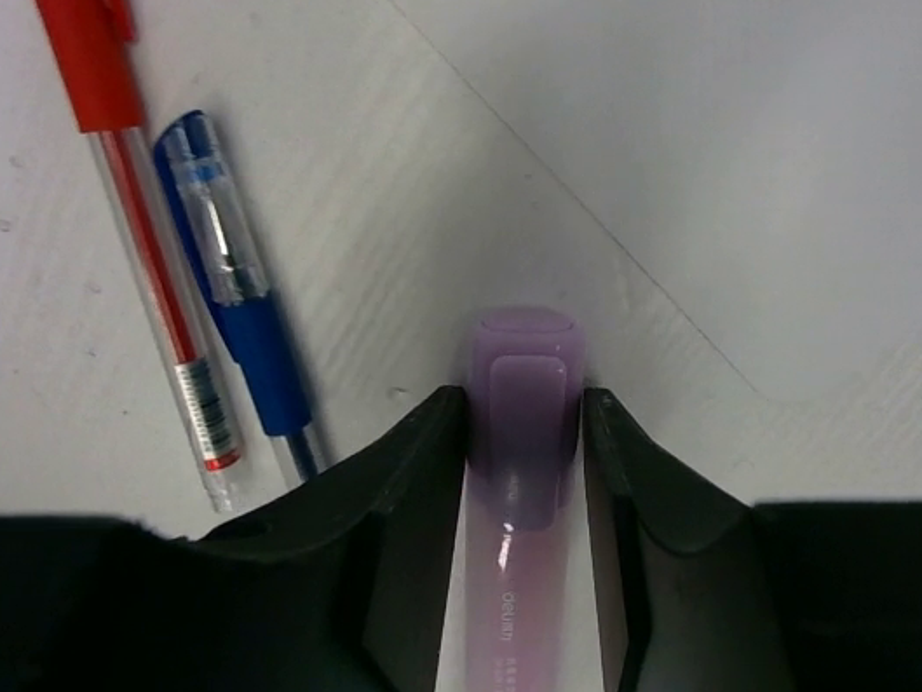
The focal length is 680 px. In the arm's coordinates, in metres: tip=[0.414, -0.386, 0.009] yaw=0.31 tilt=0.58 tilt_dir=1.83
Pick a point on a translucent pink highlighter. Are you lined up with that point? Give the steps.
Translucent pink highlighter: pixel (528, 349)
Spot straight below the gripper: (523, 399)
Offset right in the image ≈ 0.001 m
Offset up in the image ≈ 0.014 m
Image right, in the arm's axes = (cos(yaw), sin(yaw)) = (cos(0.31), sin(0.31)) = (0.952, 0.305)
Image up, in the arm's axes = (-sin(yaw), cos(yaw)) = (-0.305, 0.952)
Move = offset right × image right + offset up × image up = 0.001 × (0.952, 0.305) + 0.014 × (-0.305, 0.952) = (-0.003, 0.014) m
Goal = tip + move = (0.414, -0.386) + (-0.003, 0.014) = (0.411, -0.372) m
Length of the move = √((-0.003)² + 0.014²) = 0.014 m
Lined up (within 0.02 m)? 0.014 < 0.02, so yes
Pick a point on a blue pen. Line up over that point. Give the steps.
Blue pen: pixel (199, 185)
Spot straight below the gripper: (523, 399)
Offset right in the image ≈ -0.059 m
Offset up in the image ≈ 0.047 m
Image right, in the arm's axes = (cos(yaw), sin(yaw)) = (cos(0.31), sin(0.31)) = (0.952, 0.305)
Image up, in the arm's axes = (-sin(yaw), cos(yaw)) = (-0.305, 0.952)
Move = offset right × image right + offset up × image up = -0.059 × (0.952, 0.305) + 0.047 × (-0.305, 0.952) = (-0.071, 0.027) m
Goal = tip + move = (0.414, -0.386) + (-0.071, 0.027) = (0.343, -0.359) m
Length of the move = √((-0.071)² + 0.027²) = 0.076 m
Lined up before moving (within 0.02 m)? 0.076 ≥ 0.02, so no
